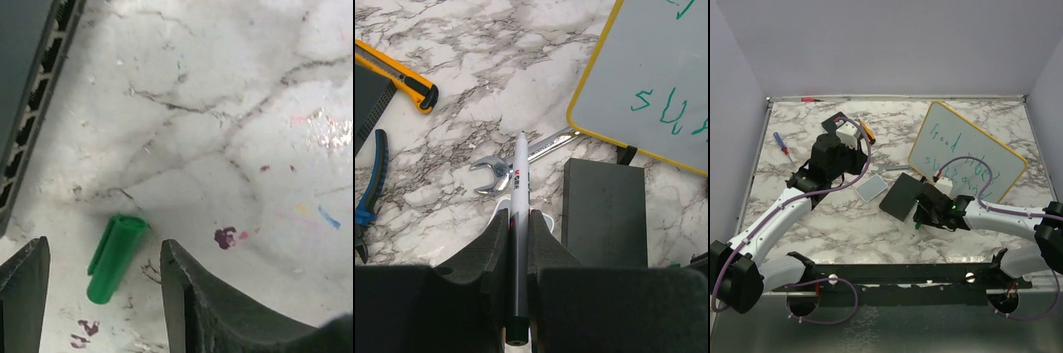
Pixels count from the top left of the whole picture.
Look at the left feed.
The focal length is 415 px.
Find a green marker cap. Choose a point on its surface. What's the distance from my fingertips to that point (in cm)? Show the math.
Where the fingertips would meet: at (103, 251), depth ~ 14.9 cm
Green marker cap: at (115, 256), depth ~ 16.4 cm
Ahead = object depth - fingertip depth = 16.4 - 14.9 = 1.5 cm
Right of the fingertips ~ 0.4 cm
Down from the fingertips ~ 0.4 cm
Total distance = sqrt(ahead**2 + right**2 + down**2) = sqrt(1.5**2 + 0.4**2 + 0.4**2) = 1.6 cm
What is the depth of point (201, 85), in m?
0.14
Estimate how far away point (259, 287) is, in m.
0.16
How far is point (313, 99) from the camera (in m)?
0.13
